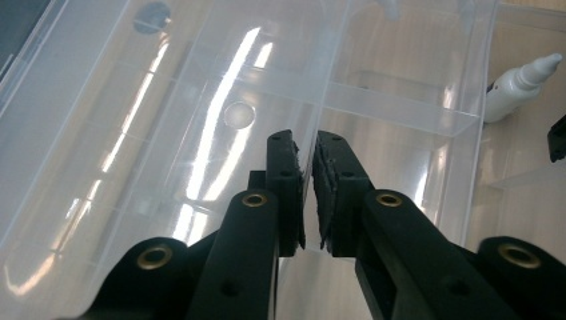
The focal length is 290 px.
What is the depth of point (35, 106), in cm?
34.3
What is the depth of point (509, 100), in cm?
24.4
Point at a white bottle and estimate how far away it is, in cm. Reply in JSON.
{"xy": [523, 86], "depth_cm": 23.0}
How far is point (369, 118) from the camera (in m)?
0.300
